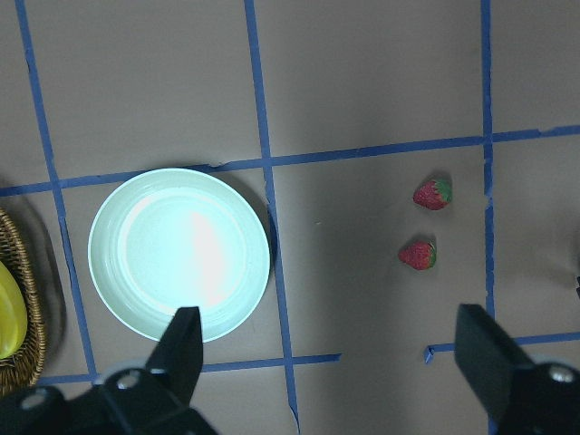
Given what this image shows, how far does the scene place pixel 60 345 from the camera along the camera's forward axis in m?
0.506

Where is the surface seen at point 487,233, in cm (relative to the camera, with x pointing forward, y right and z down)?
(47.2, 21.1, 2.0)

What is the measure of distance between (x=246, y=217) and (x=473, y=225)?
251 millimetres

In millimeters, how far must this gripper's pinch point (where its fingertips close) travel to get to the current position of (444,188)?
318

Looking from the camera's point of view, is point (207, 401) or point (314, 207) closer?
point (314, 207)

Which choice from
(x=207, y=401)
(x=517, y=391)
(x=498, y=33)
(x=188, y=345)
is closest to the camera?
(x=517, y=391)

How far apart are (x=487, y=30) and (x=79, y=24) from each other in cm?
41.9

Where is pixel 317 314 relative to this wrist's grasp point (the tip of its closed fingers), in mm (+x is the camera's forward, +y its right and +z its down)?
(334, 12, 77)

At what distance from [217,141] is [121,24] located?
0.153m

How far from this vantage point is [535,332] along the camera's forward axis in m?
0.495

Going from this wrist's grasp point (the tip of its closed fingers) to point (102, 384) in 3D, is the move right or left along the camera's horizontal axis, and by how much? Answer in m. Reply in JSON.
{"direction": "left", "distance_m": 0.056}

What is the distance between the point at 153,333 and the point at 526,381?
17.40 inches

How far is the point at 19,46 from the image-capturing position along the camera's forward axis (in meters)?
0.442

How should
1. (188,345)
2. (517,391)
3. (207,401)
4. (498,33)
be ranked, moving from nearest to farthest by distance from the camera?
(517,391) → (188,345) → (498,33) → (207,401)

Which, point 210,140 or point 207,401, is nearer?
point 210,140

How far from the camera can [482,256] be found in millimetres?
477

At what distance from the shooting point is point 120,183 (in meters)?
0.468

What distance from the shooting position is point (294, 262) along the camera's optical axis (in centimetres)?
48.2

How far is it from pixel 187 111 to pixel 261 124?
0.263ft

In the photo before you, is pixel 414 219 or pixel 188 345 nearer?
pixel 188 345

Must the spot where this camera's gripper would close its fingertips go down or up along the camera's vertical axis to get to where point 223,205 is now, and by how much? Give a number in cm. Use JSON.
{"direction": "up", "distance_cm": 5.0}

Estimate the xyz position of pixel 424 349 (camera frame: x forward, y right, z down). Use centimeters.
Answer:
(50.0, 15.0, 15.8)

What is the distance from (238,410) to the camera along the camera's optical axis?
520mm

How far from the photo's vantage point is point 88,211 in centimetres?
47.5

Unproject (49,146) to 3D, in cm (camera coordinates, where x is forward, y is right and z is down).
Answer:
(46.2, -27.1, -7.5)

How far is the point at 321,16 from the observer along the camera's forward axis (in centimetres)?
43.1

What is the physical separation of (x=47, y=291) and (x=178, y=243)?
0.170 metres
